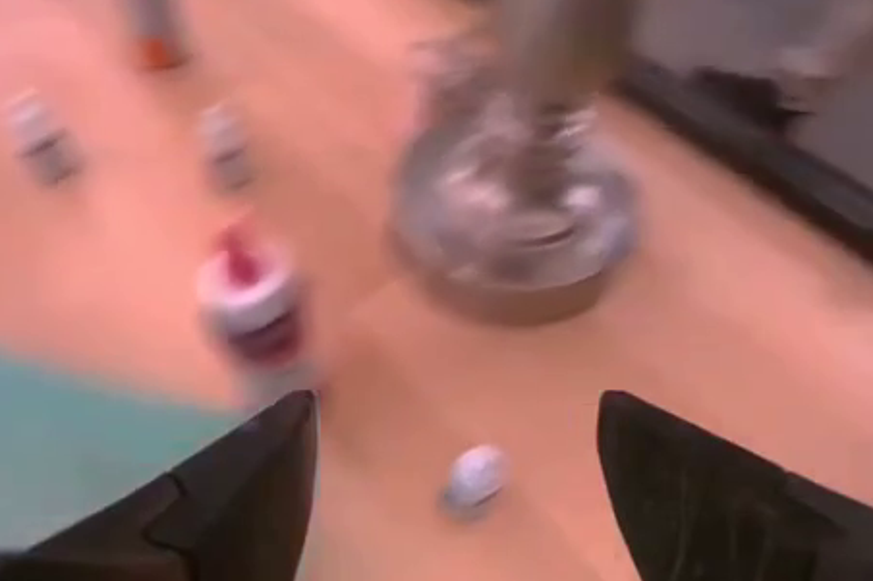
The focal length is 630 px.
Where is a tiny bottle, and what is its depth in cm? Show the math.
Pixel: (472, 479)
Edges: (450, 473), (499, 491)
Size in the image = sqrt((499 - 450)^2 + (491 - 473)^2) = 52 px
Physical size: about 2.0 cm
Distance = focal length * physical size / size in the image = 630 * 2.0 / 52 = 24.2 cm
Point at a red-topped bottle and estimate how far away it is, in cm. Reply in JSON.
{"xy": [253, 302], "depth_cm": 20.6}
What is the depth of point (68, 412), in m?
0.284
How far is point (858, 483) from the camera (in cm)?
28.0
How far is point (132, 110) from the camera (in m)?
0.397
